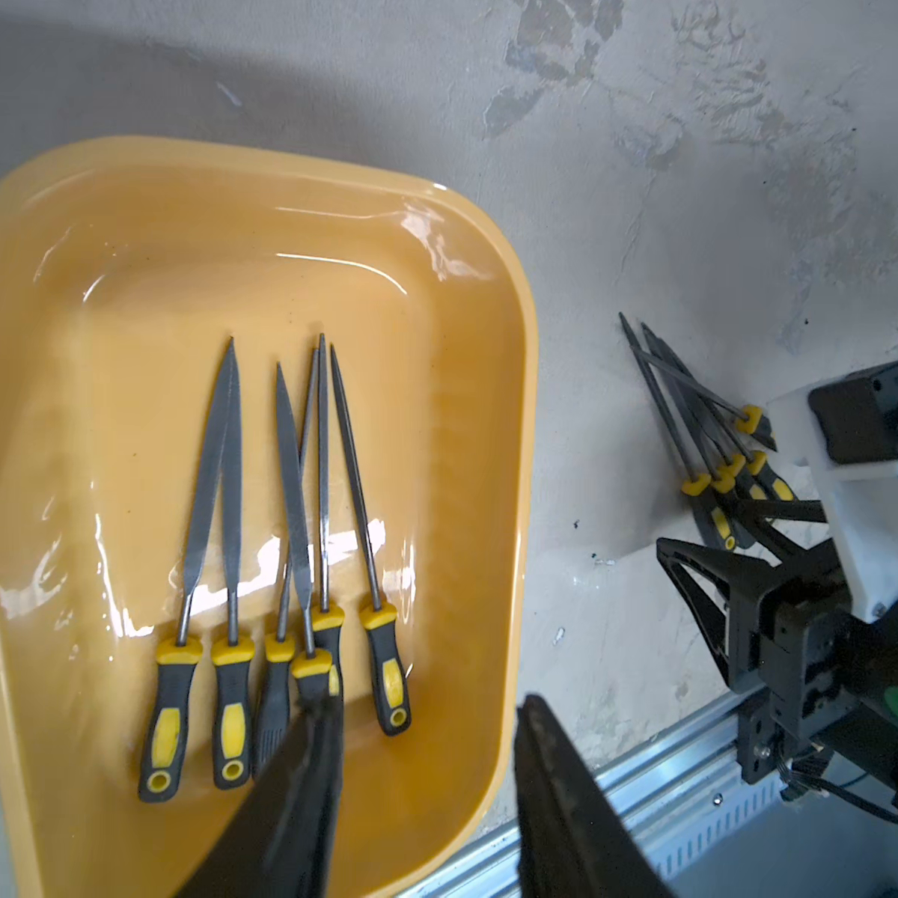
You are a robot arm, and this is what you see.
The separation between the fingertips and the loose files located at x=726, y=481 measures 29.3 cm.
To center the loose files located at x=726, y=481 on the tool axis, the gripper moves 18.7 cm right and 7.9 cm down.
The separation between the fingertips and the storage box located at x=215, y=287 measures 16.3 cm.
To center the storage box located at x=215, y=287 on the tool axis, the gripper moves 8.2 cm left and 4.9 cm up.
